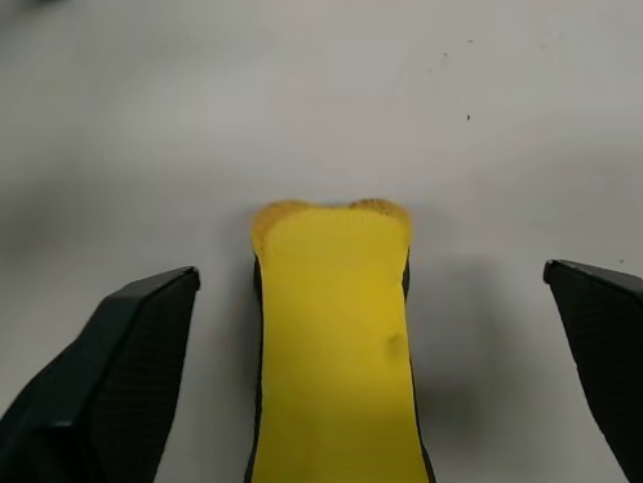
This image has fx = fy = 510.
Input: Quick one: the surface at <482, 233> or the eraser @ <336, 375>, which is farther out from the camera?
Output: surface at <482, 233>
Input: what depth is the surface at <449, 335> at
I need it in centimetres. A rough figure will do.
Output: 12
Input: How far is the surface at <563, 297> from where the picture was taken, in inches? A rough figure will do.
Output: 4
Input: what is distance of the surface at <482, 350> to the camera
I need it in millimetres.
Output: 118
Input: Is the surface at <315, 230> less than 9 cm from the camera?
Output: no
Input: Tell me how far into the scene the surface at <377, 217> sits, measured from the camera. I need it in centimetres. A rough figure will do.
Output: 12
